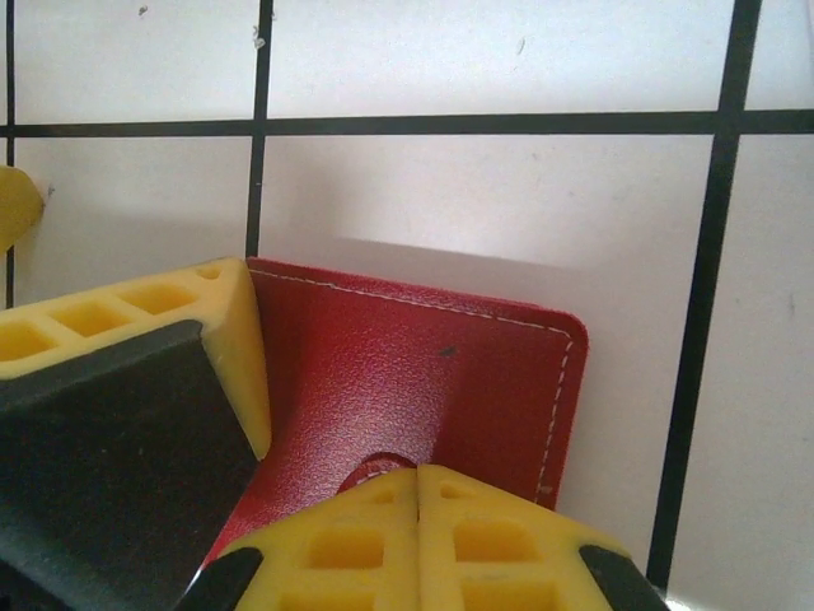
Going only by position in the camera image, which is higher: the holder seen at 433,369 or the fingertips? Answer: The holder seen at 433,369.
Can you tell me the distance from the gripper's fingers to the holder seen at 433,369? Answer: Roughly 24 millimeters.
